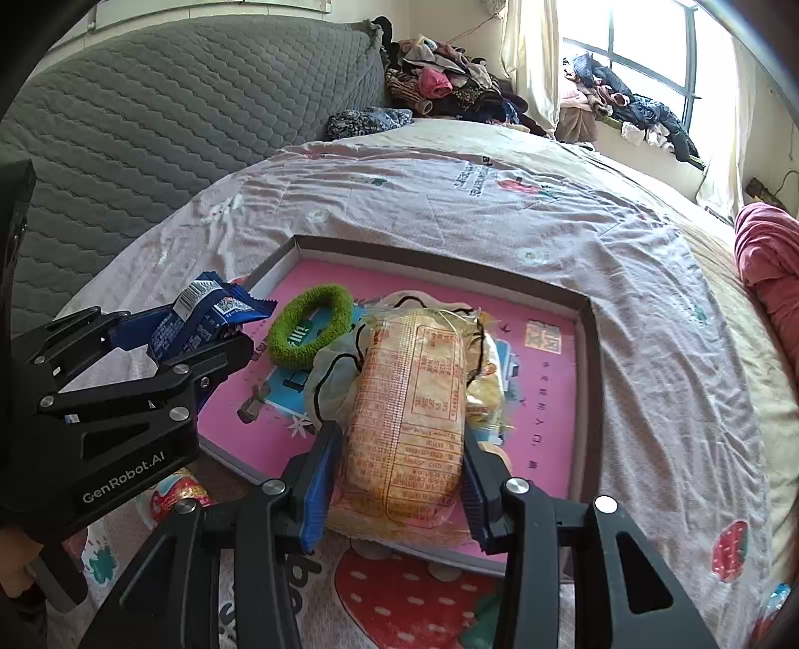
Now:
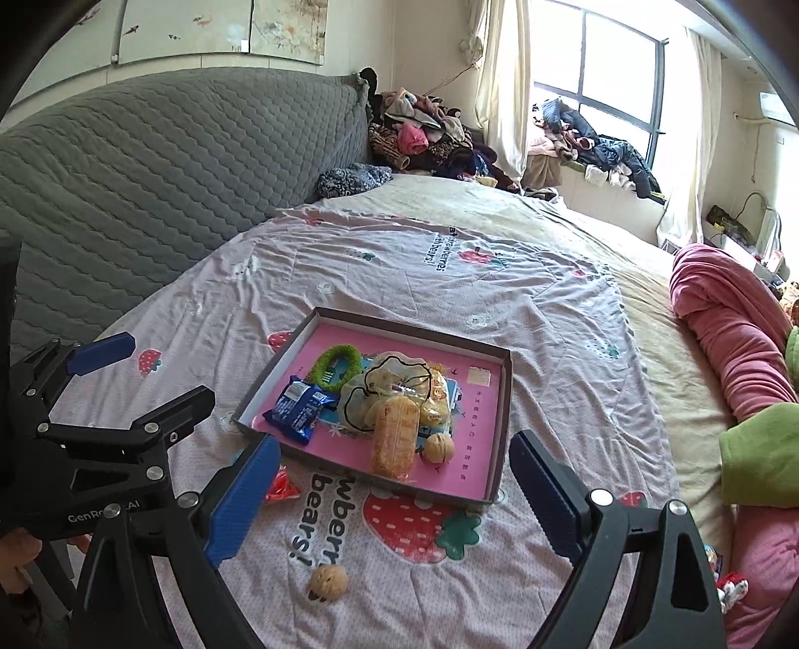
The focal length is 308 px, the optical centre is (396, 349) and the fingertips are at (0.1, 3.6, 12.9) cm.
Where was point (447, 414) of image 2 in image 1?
[496, 403]
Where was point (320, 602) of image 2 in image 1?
out of view
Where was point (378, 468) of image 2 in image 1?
[370, 504]
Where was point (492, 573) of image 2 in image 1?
out of view
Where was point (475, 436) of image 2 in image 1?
[543, 441]
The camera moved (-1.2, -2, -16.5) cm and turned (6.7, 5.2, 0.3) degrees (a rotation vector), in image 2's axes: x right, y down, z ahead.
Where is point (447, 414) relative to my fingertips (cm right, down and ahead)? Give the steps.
Match in image 1: (496, 403)
Lens distortion: small
With the camera's turn undone = (496, 403) rotated by (-6.7, -5.2, -0.3) degrees = (469, 439)
Parallax in y = 439 - 414 = 25 px
Pixels from centre = 439 - 349 = 90 px
Depth = (focal length · move down - pixels from centre · move ahead) / parallax = (308 · (-2) - 90 · (-16.5)) / 25 = (-616 - (-1485)) / 25 = 869 / 25 = 34.8 cm
Right of the camera ≈ 5.8 cm
Down from the camera ≈ 7.5 cm
Offset = (right, down, depth) - fingertips = (5.8, 7.5, 34.8) - (0.1, 3.6, 12.9) = (5.7, 3.9, 21.9) cm
Between the fingers? no
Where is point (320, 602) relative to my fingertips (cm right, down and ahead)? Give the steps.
Match in image 1: out of view, so can't triangulate
Estimated depth ≈ 19.7 cm
Right of the camera ≈ -6.7 cm
Down from the camera ≈ 22.5 cm
Offset = (right, down, depth) - fingertips = (-6.7, 22.5, 19.7) - (0.1, 3.6, 12.9) = (-6.8, 18.9, 6.8) cm
Between the fingers? no
